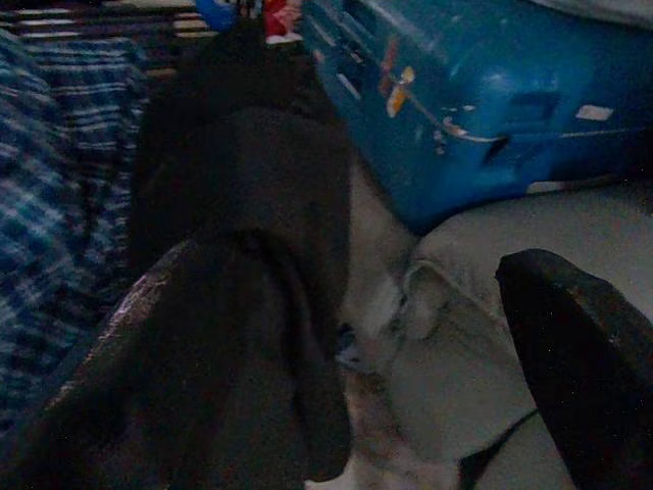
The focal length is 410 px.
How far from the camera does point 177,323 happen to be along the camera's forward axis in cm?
7.1

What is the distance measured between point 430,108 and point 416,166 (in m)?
0.076

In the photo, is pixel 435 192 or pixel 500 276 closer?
pixel 500 276

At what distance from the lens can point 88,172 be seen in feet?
0.892

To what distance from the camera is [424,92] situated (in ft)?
1.593

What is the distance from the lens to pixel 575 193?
20.59 inches

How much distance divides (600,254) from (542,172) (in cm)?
14.5

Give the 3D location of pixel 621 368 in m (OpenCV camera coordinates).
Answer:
(0.044, 0.019, 0.062)

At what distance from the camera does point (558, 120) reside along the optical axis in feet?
1.546

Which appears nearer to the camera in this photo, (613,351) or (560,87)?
(613,351)

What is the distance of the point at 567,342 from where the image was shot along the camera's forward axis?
0.074 m

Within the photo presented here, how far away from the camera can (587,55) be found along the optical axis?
45.3 cm

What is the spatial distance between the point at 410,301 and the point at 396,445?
429 millimetres

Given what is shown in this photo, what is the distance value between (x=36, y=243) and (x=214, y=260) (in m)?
0.189

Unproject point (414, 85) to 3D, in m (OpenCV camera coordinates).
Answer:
(0.106, -0.189, 0.503)

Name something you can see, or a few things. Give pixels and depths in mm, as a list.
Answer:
- black garment (245, 226): 111 mm

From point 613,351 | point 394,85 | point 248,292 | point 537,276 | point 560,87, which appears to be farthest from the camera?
point 394,85

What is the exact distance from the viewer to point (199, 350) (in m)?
0.080
